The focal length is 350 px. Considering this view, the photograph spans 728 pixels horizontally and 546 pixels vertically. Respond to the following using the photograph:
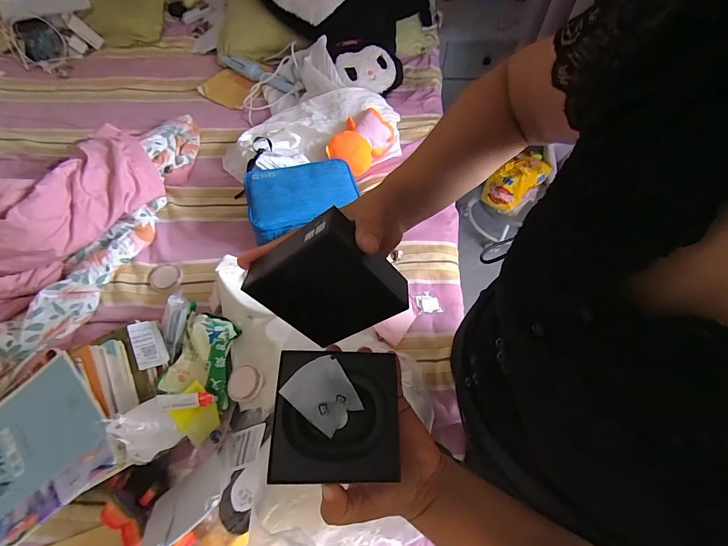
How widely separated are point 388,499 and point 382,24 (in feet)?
4.266

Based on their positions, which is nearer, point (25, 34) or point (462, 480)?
point (462, 480)

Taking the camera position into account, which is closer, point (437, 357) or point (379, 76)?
point (437, 357)

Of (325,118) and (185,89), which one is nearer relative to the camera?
(325,118)

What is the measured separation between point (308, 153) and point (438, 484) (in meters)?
0.941

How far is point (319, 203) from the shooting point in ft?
2.715

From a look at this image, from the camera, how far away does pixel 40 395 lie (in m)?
0.581

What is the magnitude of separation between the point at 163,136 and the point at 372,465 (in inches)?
41.47

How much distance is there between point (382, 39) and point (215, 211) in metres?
0.803

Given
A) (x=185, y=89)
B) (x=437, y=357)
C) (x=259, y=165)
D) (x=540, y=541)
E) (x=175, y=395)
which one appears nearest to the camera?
(x=540, y=541)

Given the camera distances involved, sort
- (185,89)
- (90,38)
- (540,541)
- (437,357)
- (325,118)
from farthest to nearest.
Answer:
(90,38) → (185,89) → (325,118) → (437,357) → (540,541)

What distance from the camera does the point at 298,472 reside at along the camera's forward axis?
0.254m

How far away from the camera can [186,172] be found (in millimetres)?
1024

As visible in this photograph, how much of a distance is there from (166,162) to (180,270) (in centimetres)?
33.3

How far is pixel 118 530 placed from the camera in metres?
0.633

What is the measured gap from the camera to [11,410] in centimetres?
58.0

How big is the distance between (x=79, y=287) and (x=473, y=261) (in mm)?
1336

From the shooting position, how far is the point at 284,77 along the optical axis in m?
1.153

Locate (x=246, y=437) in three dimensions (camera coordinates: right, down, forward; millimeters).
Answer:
(-215, 302, 648)

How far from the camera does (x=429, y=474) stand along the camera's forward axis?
1.010 feet

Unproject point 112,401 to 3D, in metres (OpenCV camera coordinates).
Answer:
(-0.424, 0.217, 0.593)

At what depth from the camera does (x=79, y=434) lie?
0.561 m

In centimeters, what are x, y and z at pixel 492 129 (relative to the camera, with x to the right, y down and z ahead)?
(12.8, -14.3, 35.3)
